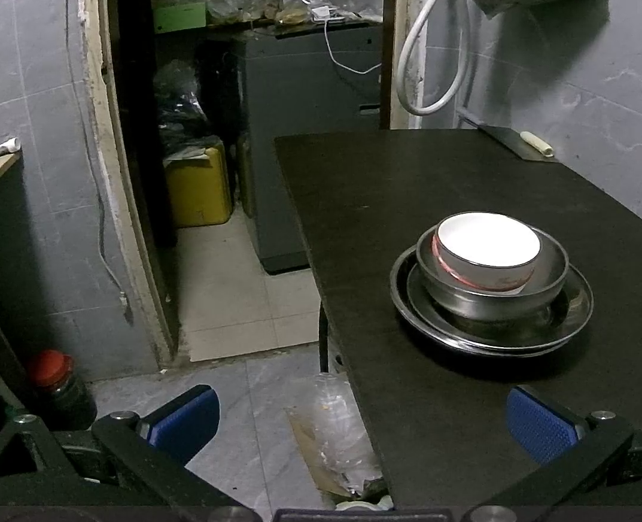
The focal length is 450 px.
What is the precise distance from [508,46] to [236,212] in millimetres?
1584

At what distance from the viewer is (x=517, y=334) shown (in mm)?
308

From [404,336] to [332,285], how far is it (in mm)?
90

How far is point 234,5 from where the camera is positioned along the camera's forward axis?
186.7 centimetres

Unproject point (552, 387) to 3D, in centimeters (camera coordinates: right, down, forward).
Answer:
(17.2, 9.4, 29.1)

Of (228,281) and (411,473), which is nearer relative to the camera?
(411,473)

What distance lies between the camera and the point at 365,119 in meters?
1.45

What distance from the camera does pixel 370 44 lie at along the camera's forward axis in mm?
1322

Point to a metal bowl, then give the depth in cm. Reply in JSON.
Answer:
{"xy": [549, 282], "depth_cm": 31.1}

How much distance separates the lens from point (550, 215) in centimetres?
52.7

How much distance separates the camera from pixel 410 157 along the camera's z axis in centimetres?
69.4

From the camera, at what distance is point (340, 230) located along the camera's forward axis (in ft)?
1.63

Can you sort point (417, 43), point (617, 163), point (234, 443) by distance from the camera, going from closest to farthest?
point (617, 163), point (417, 43), point (234, 443)

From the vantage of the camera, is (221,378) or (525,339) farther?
(221,378)

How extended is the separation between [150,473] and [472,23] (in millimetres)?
1086

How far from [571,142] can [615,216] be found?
198 mm

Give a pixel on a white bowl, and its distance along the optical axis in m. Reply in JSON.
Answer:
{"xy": [487, 251], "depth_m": 0.322}

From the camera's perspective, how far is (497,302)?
30.2 centimetres

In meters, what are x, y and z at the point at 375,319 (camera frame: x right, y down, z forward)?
(0.045, 0.049, 0.366)
